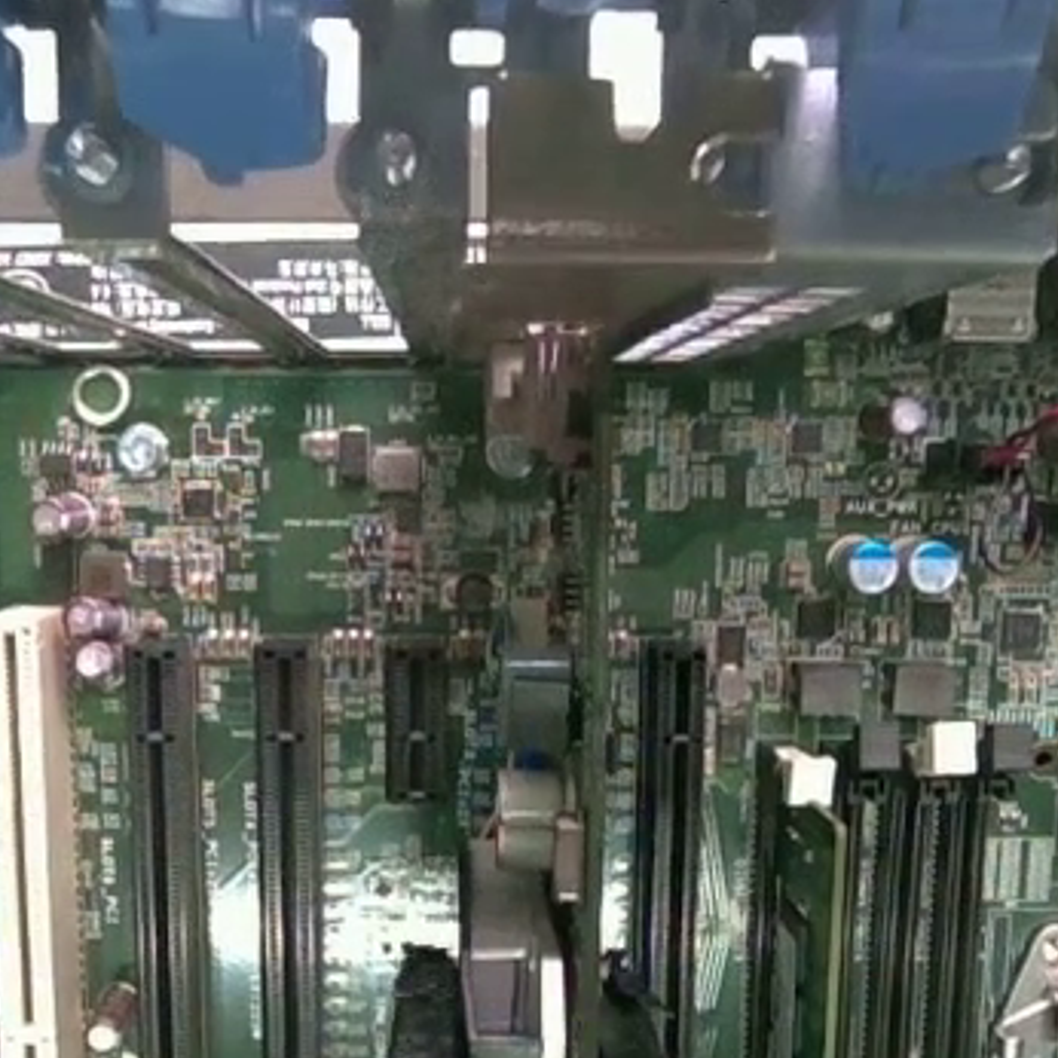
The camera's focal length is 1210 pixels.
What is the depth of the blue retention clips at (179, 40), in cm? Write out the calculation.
Real size ≈ 1.1 cm
Edge pixels: (108, 43), (307, 37)
Apparent size = √((307 − 108)² + (43 − 37)²) = 199 px
Distance from the camera = focal length × real size / apparent size = 1210 × 1.1 / 199 = 6.7 cm
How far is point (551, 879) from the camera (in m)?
0.141
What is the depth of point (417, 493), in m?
0.193
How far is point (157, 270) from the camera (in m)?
0.098
